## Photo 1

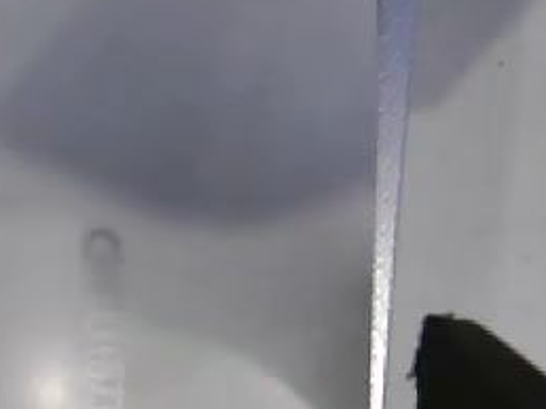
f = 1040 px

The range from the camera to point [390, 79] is one hundred fifty-eight millimetres.
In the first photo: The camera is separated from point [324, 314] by one hundred twenty-four millimetres.
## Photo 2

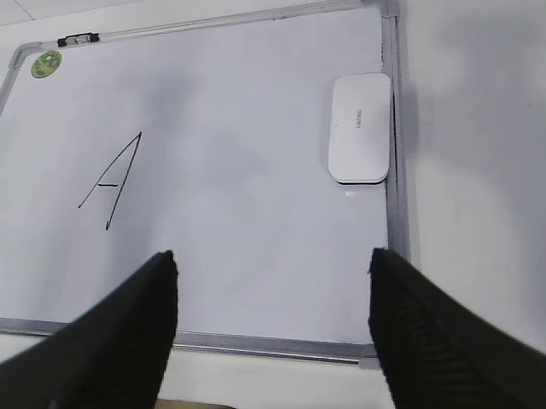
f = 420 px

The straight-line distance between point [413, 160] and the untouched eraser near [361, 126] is sixty-five millimetres.
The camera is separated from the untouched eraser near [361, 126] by four hundred forty-one millimetres.
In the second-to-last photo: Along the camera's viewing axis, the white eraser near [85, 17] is one hundred eight millimetres out.
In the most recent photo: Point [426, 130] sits four hundred fifty-two millimetres from the camera.
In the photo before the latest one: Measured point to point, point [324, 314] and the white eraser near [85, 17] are forty-four millimetres apart.
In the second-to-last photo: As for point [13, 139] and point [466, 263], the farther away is point [466, 263].
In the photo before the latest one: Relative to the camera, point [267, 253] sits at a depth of one hundred twenty millimetres.
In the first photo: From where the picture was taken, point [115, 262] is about one hundred sixteen millimetres away.
